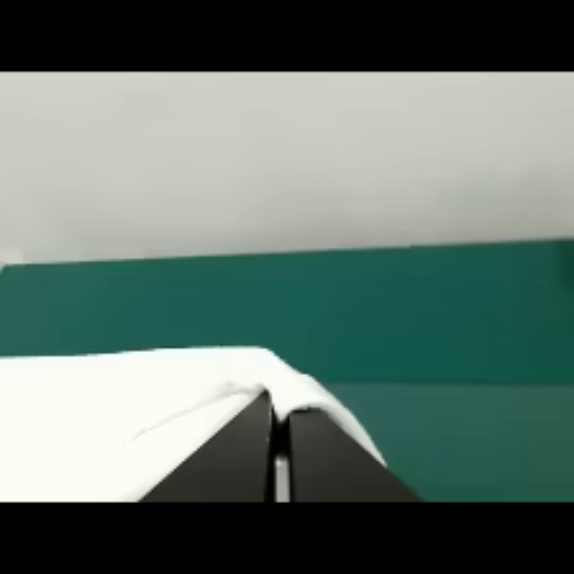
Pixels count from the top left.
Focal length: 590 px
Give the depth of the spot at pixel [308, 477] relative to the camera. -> 0.113 metres.
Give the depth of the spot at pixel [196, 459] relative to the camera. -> 0.121 metres.
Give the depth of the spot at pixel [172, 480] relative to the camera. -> 0.112 metres.
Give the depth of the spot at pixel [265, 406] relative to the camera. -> 0.151 metres.
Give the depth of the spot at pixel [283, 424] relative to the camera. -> 0.148 metres.
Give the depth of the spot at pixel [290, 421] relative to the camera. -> 0.141 metres.
